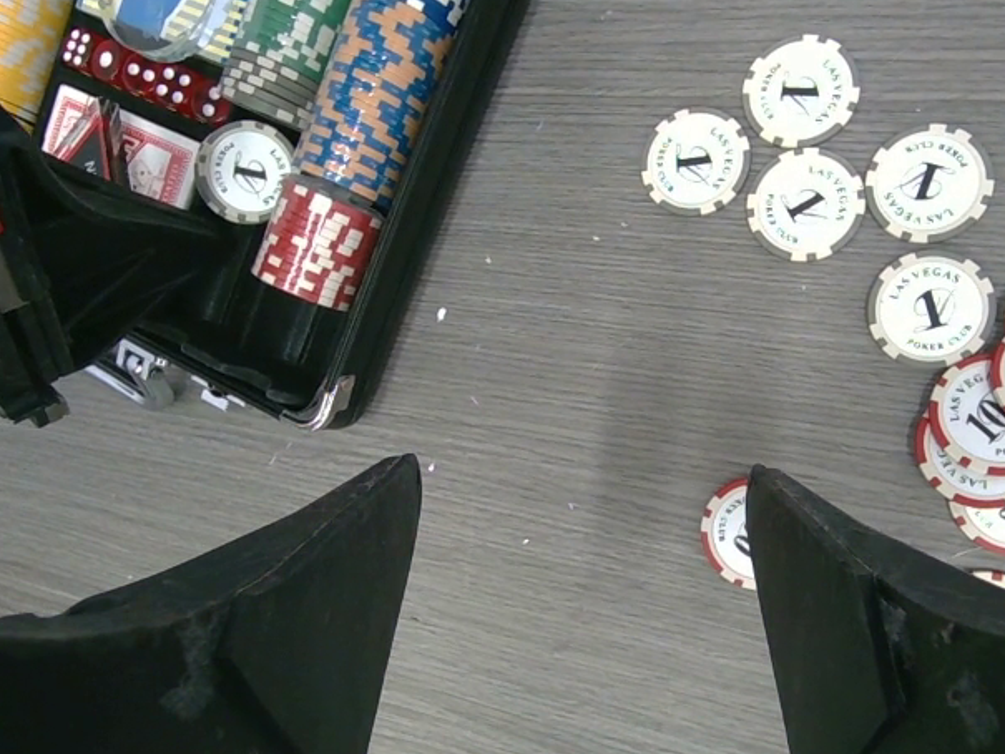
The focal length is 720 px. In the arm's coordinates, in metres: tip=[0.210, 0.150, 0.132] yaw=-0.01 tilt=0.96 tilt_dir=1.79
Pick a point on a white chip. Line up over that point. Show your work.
White chip: at (806, 206)
Where the gripper would land: (685, 460)
Gap right in the picture ≈ 0.044 m
Gap up in the picture ≈ 0.089 m
Picture right, in the arm's axes = (cos(yaw), sin(yaw)) = (cos(-0.01), sin(-0.01)) = (1.000, -0.010)
Picture up, in the arm's axes = (-sin(yaw), cos(yaw)) = (0.010, 1.000)
Move = gap right × picture right + gap up × picture up = 0.044 × (1.000, -0.010) + 0.089 × (0.010, 1.000) = (0.045, 0.089) m
Goal = tip + move = (0.210, 0.150) + (0.045, 0.089) = (0.255, 0.239) m
Length of the move = √(0.045² + 0.089²) = 0.100 m
Lined up before the move (within 0.02 m)? 0.100 ≥ 0.02, so no
